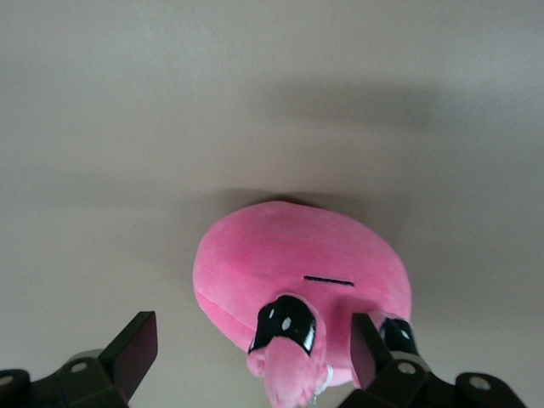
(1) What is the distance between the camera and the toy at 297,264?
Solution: 22.1 centimetres.
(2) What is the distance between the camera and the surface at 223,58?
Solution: 27.9 centimetres.
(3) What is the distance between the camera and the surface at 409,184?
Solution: 31.8 centimetres.
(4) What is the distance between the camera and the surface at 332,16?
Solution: 26.6 centimetres.
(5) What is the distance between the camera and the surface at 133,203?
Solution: 33.0 centimetres.
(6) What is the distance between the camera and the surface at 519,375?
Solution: 41.0 centimetres.
